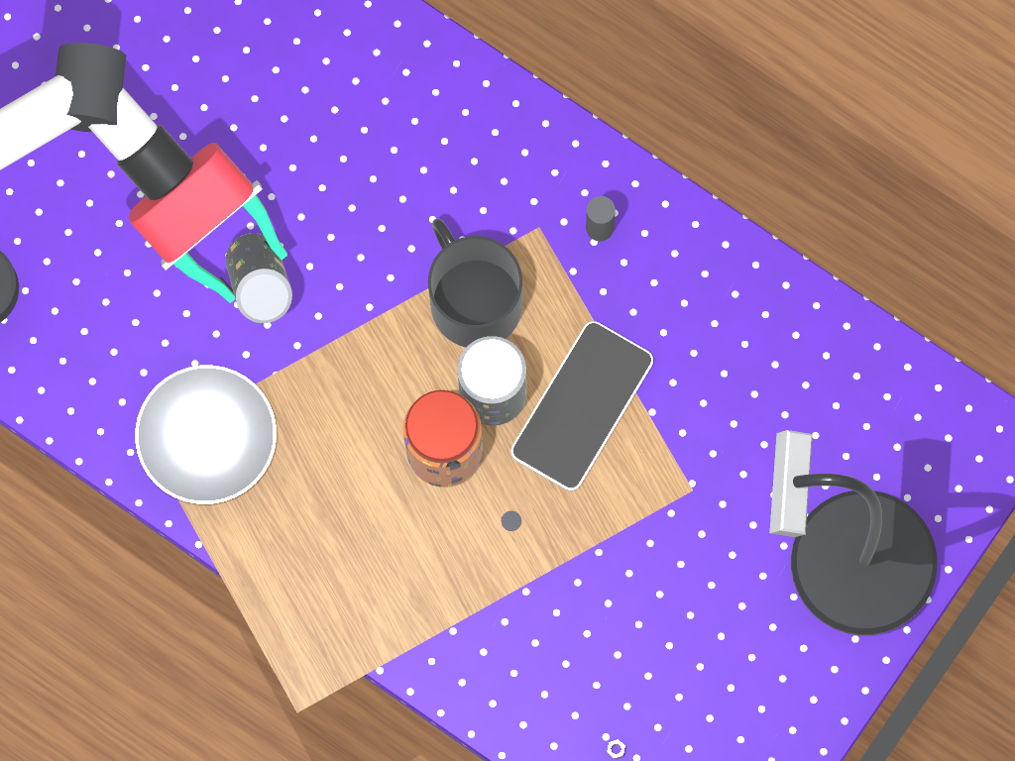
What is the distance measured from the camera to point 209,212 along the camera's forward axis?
3978 mm

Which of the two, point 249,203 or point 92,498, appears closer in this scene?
point 249,203

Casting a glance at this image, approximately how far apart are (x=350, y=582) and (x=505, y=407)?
0.769 feet

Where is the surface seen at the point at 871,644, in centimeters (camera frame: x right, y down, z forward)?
(35.5, 25.7, 413.2)

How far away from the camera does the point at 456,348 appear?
4.192m

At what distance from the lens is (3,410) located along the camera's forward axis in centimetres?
418.4

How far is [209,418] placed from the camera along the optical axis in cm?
417.6

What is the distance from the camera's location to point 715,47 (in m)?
5.173

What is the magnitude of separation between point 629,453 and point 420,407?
244mm

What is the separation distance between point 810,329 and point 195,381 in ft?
1.995

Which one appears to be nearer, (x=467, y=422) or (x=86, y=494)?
(x=467, y=422)

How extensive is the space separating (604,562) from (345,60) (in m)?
0.569

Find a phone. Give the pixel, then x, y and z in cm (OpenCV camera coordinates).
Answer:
(582, 405), at (7.4, 2.5, 417.1)

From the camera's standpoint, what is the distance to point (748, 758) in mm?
4111

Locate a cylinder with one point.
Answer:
(600,218)

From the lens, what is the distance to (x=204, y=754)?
5.009 m

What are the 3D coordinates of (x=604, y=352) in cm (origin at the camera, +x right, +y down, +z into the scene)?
(9.5, -2.8, 418.2)

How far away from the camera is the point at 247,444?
417.0 cm
